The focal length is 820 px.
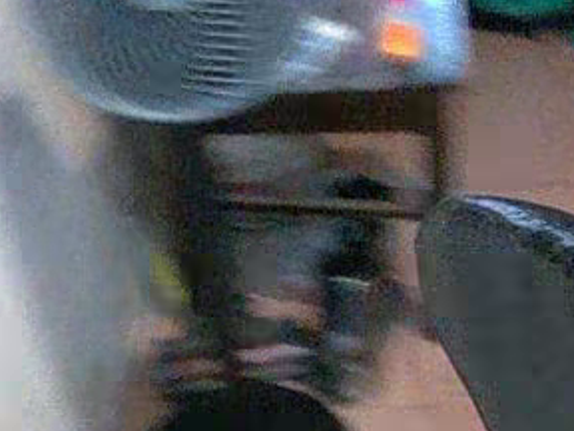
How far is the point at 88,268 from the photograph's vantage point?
39.64 inches

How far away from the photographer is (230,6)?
0.64 m

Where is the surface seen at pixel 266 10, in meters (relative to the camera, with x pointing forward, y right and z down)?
(0.644, -0.017, -0.162)

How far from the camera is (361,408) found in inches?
46.54

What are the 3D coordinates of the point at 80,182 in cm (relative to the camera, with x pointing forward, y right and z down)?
(97.7, -25.2, -4.0)

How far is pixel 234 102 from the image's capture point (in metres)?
0.67

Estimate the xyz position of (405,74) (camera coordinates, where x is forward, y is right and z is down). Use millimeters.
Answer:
(1042, 144, -176)

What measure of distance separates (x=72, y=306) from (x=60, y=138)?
20.0cm

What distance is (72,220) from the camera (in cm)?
95.5

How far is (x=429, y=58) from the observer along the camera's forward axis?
1064 mm

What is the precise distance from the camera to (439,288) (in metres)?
0.11

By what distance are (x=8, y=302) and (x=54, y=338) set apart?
4.64 inches

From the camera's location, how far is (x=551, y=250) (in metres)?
0.08

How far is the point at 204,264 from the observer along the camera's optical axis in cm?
89.9
